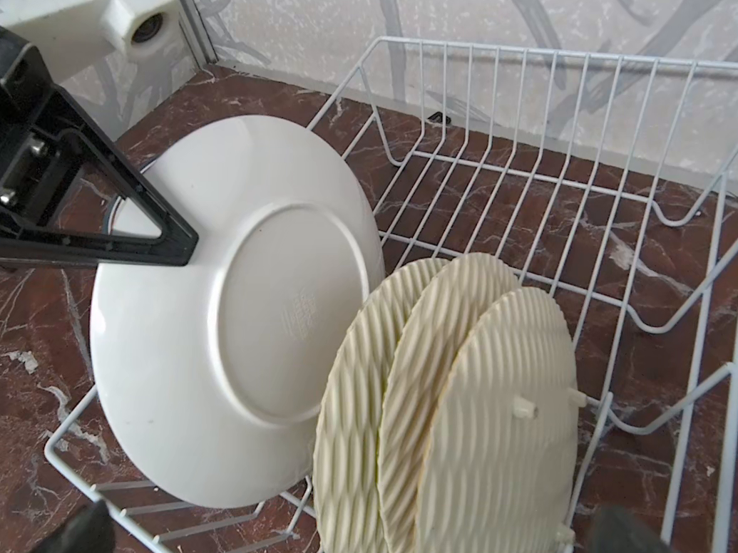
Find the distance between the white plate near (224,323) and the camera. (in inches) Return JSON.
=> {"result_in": 8.8}
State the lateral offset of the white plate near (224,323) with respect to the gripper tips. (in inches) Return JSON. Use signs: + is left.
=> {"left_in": 2.3}
